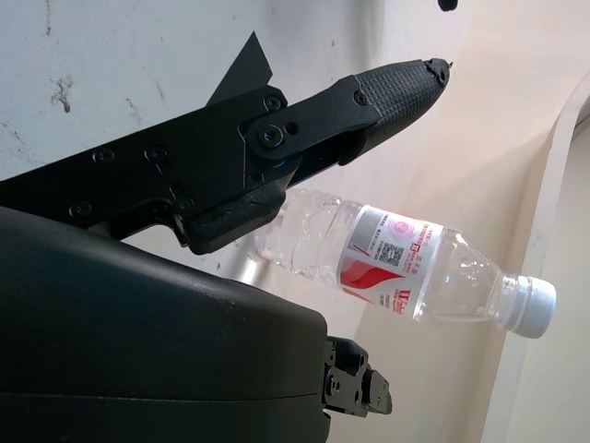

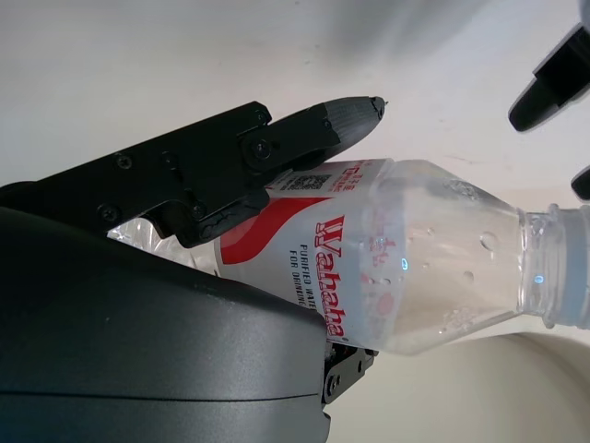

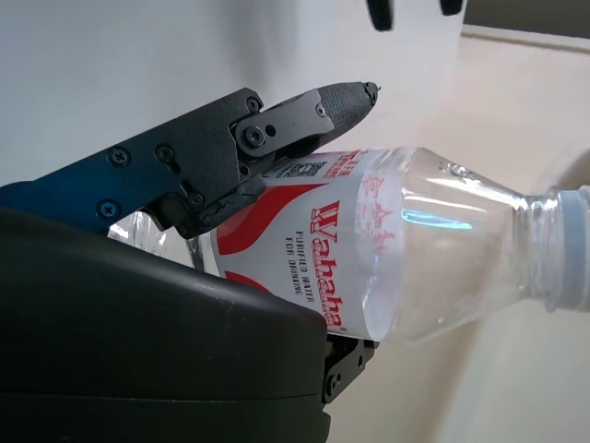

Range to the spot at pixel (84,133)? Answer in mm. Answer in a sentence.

It's 202 millimeters away.

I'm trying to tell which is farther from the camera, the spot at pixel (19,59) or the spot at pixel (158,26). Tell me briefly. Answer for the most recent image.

The spot at pixel (158,26), I'd say.

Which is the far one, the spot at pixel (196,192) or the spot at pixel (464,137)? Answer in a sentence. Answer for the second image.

The spot at pixel (464,137) sits farther back.

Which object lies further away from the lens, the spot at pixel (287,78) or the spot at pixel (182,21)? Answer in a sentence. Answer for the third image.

The spot at pixel (287,78) is further away.

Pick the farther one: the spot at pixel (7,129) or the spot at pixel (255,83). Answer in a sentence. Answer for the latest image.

I'd go with the spot at pixel (255,83).

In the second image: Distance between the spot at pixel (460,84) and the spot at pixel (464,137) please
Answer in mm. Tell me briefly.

roughly 138 millimeters

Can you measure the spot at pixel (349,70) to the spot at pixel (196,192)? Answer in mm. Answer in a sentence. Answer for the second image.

They're about 202 millimeters apart.

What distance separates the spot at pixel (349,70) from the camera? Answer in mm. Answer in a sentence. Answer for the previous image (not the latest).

I'd say 249 millimeters.

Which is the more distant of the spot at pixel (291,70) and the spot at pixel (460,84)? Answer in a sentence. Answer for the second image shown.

The spot at pixel (460,84) is deeper.

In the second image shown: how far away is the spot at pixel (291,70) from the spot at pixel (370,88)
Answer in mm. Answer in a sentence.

It's about 72 millimeters.

